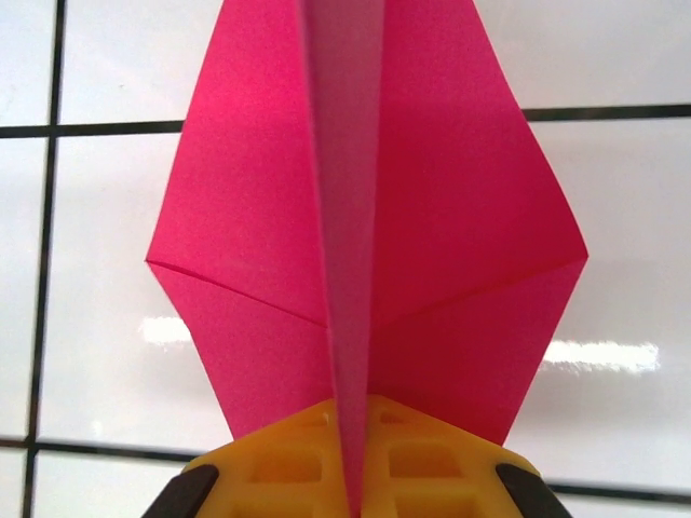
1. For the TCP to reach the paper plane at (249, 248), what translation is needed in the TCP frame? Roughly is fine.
Left 2 cm, up 3 cm and forward 2 cm
